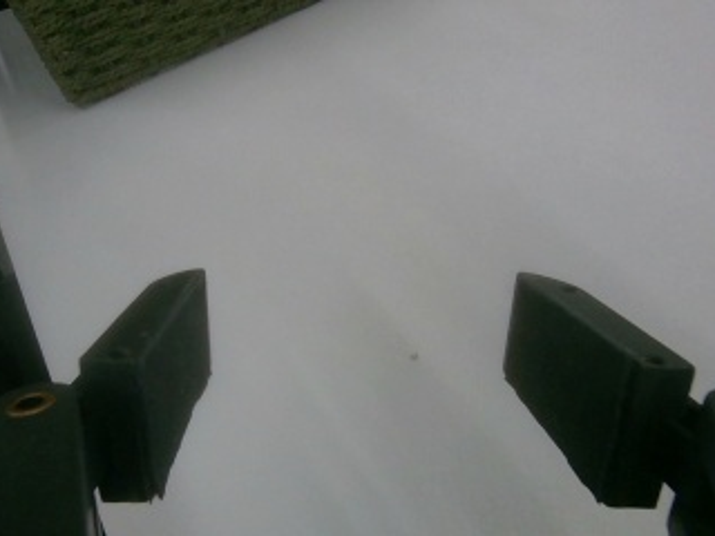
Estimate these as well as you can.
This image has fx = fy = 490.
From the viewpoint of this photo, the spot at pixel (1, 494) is 0.048 meters away.
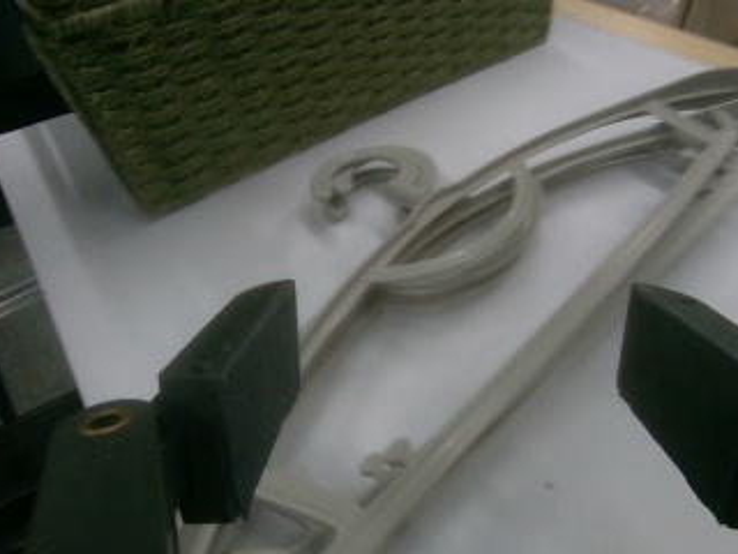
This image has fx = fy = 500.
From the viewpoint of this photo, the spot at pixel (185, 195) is 0.334 meters away.
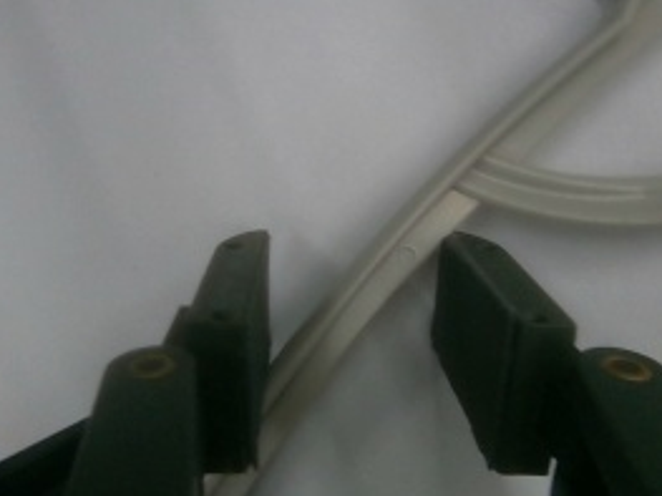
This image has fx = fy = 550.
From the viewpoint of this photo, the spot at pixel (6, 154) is 0.118 meters away.
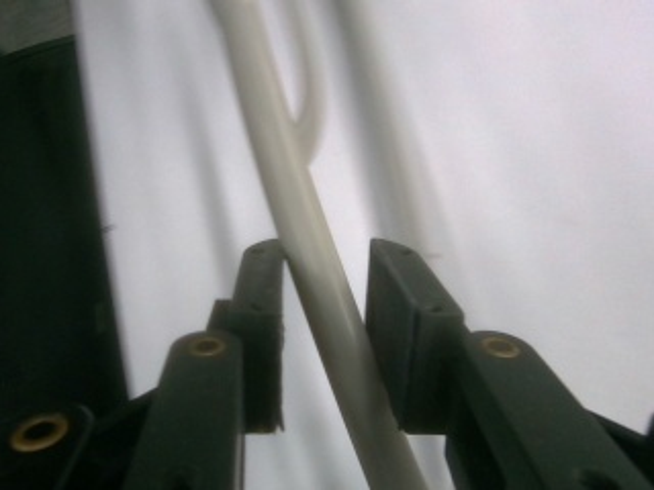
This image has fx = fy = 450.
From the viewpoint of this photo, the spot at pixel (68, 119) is 0.272 meters away.
